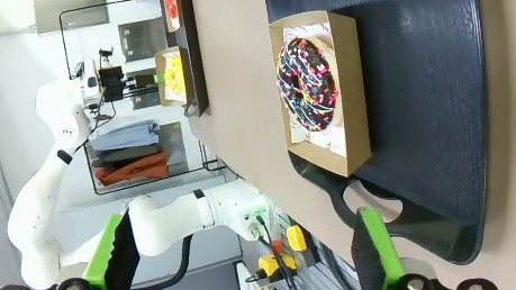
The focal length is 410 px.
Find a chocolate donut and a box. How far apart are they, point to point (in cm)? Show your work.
Chocolate donut: pixel (307, 87), depth ~ 37.8 cm
Box: pixel (344, 38), depth ~ 33.3 cm
Difference across the image ~ 4.6 cm
Depth difference = 37.8 - 33.3 = 4.5 cm
Total distance = sqrt(difference across the image**2 + depth difference**2) = sqrt(4.6**2 + 4.5**2) = 6.4 cm
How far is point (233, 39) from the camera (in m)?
0.672
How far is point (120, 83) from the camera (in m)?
1.028
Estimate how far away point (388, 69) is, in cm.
31.1
